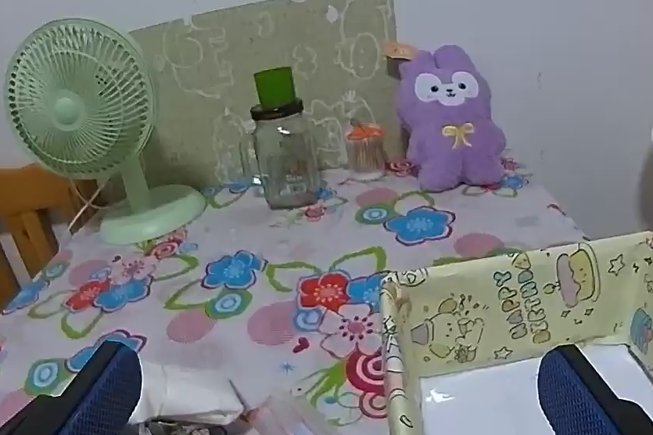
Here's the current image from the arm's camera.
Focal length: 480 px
1. Does the purple plush bunny have to move left or right to be centred horizontally in the picture?
(A) left
(B) right
A
2. Quick one: the purple plush bunny narrower than 6 cm?
(A) No
(B) Yes
A
3. To place the purple plush bunny at the green desk fan, which direction across the image would it travel, left or right?
(A) right
(B) left
B
